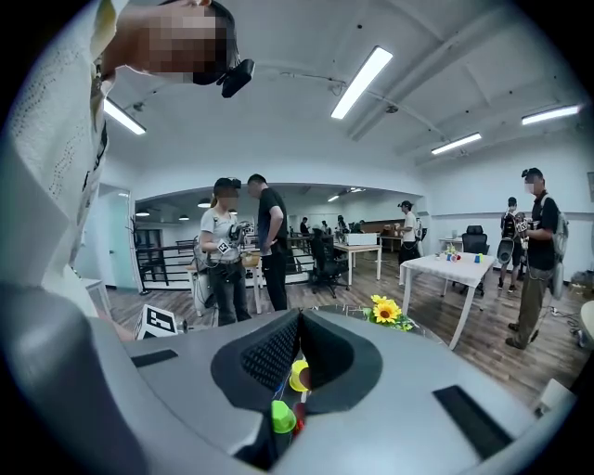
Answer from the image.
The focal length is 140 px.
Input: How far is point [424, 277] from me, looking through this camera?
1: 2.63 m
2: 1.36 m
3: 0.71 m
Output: 1
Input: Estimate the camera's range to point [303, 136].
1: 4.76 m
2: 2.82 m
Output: 2
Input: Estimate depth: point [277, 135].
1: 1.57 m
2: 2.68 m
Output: 2
